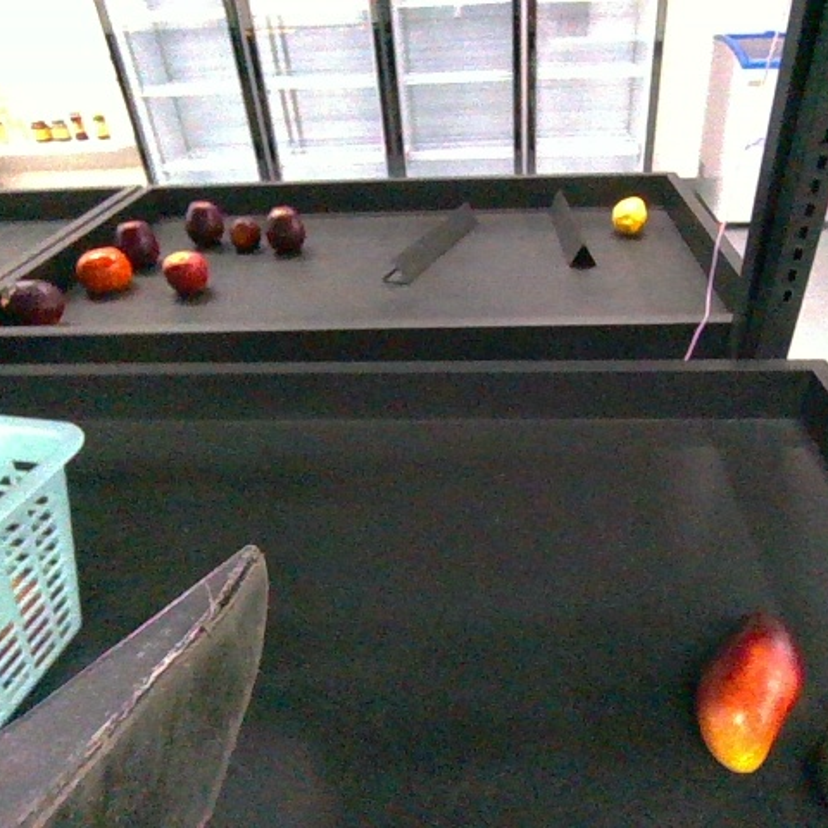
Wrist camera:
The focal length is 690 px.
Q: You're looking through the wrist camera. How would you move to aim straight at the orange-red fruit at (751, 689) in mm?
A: right by 170 mm, down by 325 mm
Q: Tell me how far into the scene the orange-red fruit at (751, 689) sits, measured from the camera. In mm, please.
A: around 471 mm
